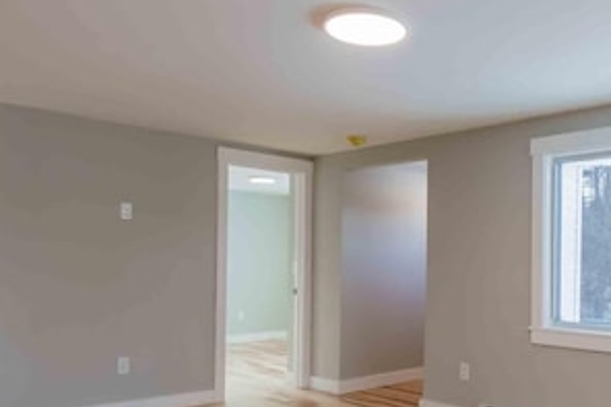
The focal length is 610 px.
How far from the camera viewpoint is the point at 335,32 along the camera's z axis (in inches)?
109

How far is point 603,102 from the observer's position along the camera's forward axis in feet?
11.7

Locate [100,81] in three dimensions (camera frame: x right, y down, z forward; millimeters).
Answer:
(-1122, -675, 3979)

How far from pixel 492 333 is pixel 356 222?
1982mm

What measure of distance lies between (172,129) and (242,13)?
266 centimetres

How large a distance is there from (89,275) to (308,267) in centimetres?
187

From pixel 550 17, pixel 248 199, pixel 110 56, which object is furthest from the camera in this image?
pixel 248 199

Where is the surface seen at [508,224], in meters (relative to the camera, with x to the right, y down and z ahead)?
(1.44, 0.14, 4.14)

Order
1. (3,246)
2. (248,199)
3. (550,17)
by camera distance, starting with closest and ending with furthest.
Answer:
(550,17), (3,246), (248,199)

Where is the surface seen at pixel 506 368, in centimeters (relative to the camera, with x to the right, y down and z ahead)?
(142, 117, 405)

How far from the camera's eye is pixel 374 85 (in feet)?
11.8

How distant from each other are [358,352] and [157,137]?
2.52 metres

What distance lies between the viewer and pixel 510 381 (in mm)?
4010

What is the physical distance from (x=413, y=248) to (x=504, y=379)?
228 centimetres

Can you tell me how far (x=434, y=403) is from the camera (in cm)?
455

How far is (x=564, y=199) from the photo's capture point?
3934 mm

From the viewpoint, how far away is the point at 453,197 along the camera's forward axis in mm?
4593

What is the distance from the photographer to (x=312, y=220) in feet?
19.8

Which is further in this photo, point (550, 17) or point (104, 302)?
point (104, 302)

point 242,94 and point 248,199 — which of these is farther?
point 248,199

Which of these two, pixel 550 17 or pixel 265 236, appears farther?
pixel 265 236

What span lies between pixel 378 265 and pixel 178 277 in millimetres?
1812

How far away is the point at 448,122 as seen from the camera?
14.3ft
